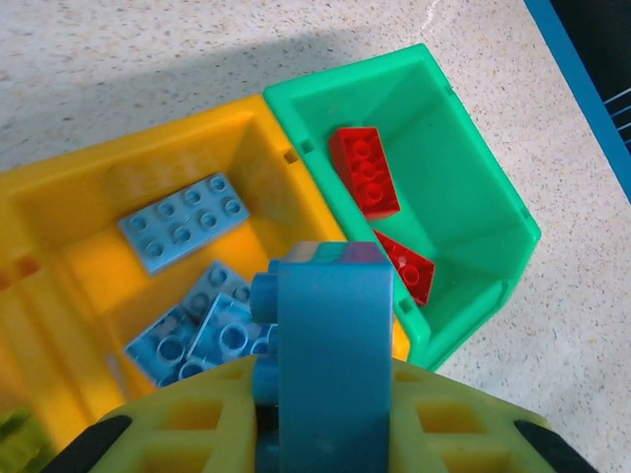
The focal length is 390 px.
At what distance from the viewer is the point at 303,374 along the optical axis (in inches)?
2.54

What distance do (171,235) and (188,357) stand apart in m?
0.067

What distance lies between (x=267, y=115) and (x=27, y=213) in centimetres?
10.5

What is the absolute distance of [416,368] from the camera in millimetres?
81

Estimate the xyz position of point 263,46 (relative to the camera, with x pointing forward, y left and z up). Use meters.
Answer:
(0.287, 0.039, 0.142)

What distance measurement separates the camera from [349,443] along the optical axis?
0.216ft

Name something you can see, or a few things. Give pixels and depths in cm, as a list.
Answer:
- blue brick (330, 345): 6.4 cm
- green bin (473, 177): 24.3 cm

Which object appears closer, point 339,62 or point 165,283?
point 165,283

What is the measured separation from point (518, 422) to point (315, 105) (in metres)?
0.183

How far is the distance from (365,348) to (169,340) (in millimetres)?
149

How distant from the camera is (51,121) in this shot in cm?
21.7

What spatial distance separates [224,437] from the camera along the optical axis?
5.7cm

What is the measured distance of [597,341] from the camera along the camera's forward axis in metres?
0.344

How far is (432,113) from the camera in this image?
24.5 centimetres

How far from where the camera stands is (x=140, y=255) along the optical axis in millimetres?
196

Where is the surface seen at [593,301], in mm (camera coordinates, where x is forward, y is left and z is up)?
(355, -260, -61)

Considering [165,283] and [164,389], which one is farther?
[165,283]
